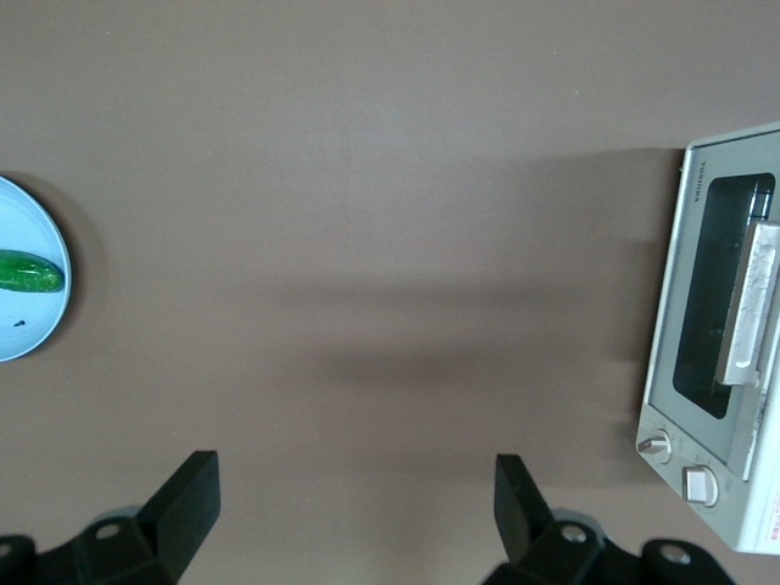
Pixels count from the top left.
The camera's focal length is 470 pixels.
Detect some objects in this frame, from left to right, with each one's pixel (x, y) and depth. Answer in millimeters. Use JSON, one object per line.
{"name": "green cucumber", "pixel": [20, 272], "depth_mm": 526}
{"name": "blue plate", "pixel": [27, 319], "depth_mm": 560}
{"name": "white toaster oven", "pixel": [709, 425], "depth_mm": 442}

